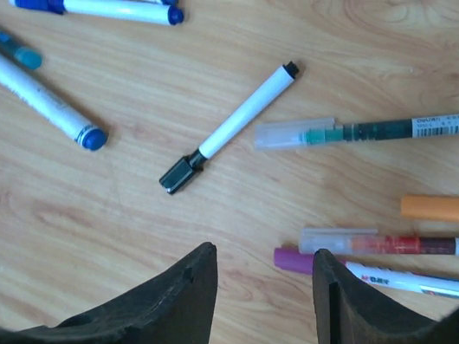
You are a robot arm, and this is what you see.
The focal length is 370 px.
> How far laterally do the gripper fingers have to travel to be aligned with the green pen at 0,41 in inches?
left 6.7 in
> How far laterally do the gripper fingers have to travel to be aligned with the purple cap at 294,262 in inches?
right 0.6 in
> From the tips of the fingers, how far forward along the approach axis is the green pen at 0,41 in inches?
5.7 in
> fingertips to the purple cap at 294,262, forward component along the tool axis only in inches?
1.2 in
